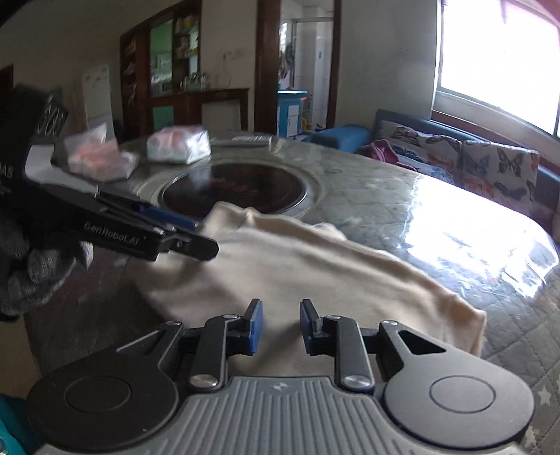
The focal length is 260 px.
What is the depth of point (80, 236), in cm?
12.1
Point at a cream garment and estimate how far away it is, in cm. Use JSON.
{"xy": [277, 259], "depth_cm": 22.0}
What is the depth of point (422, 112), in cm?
154.9
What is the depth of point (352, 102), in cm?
179.8
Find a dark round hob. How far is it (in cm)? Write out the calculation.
Pixel: (265, 188)
Endpoints: (159, 195), (304, 184)
Size in pixels = sqrt((304 - 159)**2 + (195 - 184)**2) = 145 px
Real size ~ 23.6 cm
Distance = focal length * real size / size in pixels = 260 * 23.6 / 145 = 42.3 cm
